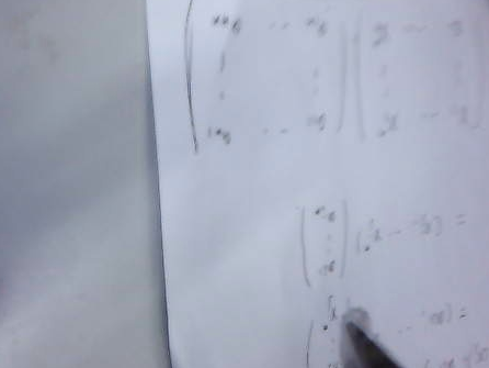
Q: How far are the gripper fingertips from the paper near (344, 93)? [centimetres]
A: 12.6 centimeters
